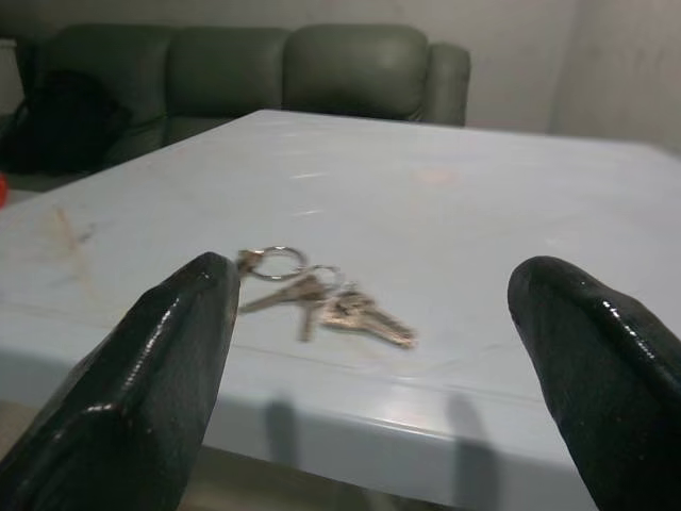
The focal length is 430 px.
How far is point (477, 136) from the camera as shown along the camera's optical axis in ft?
2.610

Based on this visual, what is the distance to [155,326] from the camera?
6.8 centimetres

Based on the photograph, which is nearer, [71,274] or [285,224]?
[71,274]

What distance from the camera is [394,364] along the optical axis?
21.9 cm

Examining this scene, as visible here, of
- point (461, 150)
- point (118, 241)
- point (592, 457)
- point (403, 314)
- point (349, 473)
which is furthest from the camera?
point (461, 150)

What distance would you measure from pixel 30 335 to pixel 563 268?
10.03 inches

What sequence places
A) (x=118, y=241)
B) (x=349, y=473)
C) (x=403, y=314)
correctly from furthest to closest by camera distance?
(x=118, y=241)
(x=403, y=314)
(x=349, y=473)

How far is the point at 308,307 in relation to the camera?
10.22 inches

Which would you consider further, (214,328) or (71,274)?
(71,274)

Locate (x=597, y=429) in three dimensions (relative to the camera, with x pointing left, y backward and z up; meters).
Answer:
(-0.043, -0.072, -0.030)

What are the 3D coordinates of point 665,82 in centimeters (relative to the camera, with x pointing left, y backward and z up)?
(-72.3, -96.7, 36.8)

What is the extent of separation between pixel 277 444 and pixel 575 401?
0.519 ft

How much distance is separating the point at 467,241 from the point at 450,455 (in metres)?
0.209

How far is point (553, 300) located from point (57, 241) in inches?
13.66

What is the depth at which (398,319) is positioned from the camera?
25.1 cm

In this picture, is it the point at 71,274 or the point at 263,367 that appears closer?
the point at 263,367

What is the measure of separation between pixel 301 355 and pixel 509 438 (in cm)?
10.2

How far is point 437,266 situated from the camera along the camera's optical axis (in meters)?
0.313

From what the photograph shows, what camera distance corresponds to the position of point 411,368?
0.709 ft

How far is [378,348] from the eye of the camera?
0.753ft

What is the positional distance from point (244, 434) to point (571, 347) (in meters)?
0.170

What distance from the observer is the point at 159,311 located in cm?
7.1

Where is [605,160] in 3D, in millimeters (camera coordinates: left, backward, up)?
(-465, -758, 155)
